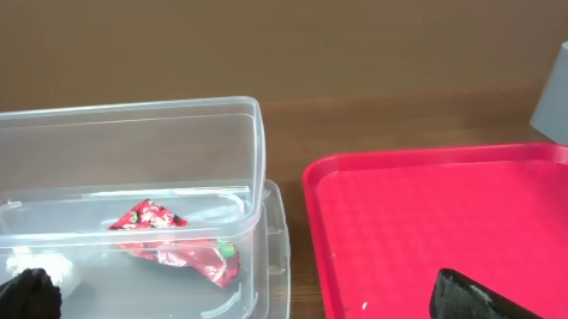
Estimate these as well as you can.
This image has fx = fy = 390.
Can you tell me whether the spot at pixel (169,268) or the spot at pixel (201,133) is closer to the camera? the spot at pixel (169,268)
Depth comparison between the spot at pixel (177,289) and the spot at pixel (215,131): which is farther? the spot at pixel (215,131)
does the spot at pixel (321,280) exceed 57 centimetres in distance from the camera no
